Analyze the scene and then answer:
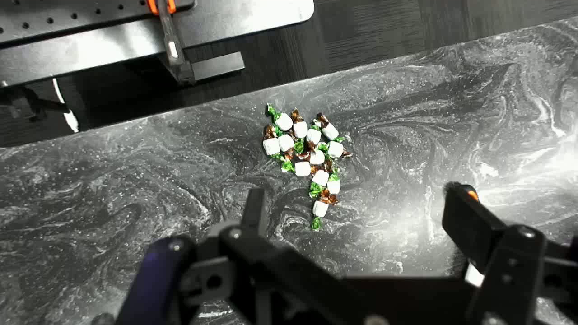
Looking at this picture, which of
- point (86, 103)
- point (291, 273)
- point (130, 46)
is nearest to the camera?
point (291, 273)

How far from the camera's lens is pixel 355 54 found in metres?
1.266

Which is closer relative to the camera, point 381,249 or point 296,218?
point 296,218

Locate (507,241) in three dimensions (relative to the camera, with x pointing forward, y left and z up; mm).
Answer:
(108, -70, -26)

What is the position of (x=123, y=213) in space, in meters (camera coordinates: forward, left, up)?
(0.437, 0.221, -0.067)

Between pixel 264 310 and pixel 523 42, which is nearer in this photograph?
pixel 264 310

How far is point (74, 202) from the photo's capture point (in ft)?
1.377

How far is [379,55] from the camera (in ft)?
4.232

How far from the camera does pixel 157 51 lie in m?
0.411

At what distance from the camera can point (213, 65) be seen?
1.107 metres

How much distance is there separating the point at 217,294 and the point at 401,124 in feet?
1.537

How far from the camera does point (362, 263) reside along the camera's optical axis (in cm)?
53.7

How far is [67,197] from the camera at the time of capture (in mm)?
417

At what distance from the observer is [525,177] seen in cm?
60.4

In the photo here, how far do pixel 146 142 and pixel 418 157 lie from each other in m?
0.411

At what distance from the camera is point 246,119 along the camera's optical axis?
0.463 m

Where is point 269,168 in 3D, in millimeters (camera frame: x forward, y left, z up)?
(479, 32, -7)

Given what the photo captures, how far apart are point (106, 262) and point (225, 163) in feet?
0.663

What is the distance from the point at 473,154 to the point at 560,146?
194 millimetres

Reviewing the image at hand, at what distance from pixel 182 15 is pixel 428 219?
0.486 metres

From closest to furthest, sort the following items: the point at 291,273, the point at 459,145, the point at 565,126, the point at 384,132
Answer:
the point at 291,273
the point at 384,132
the point at 459,145
the point at 565,126

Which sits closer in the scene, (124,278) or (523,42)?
(124,278)

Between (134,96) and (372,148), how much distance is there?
877mm
